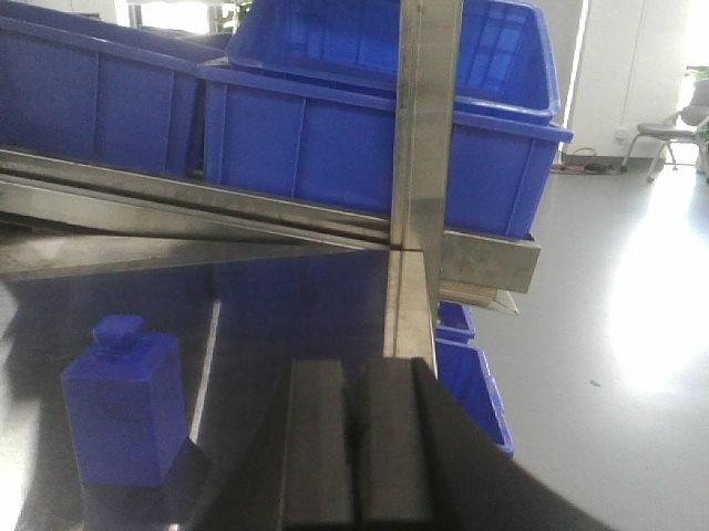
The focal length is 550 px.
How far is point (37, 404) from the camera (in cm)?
36.4
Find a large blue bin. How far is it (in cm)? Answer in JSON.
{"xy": [94, 91], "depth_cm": 74.6}
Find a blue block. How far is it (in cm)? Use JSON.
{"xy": [124, 398], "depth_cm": 29.2}
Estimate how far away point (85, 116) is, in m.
0.759
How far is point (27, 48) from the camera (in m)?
0.731
